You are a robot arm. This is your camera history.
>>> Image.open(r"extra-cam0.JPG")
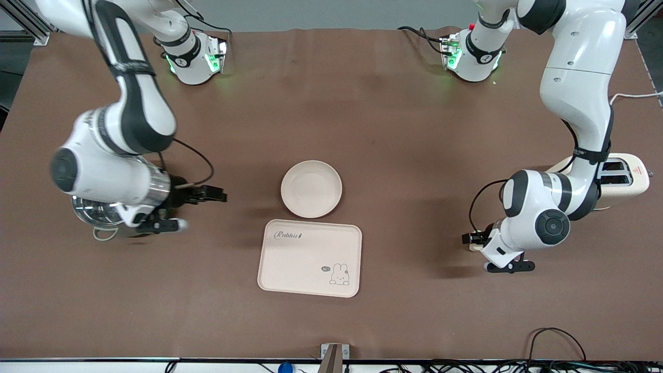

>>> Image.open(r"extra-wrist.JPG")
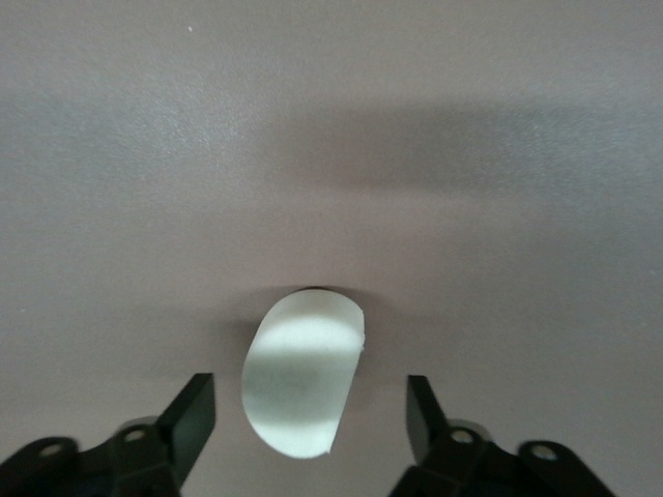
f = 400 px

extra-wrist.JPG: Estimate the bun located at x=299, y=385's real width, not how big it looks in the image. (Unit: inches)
1.6 inches

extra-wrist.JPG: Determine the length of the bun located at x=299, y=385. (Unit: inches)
2.5 inches

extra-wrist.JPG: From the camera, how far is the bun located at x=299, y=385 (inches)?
5.9 inches

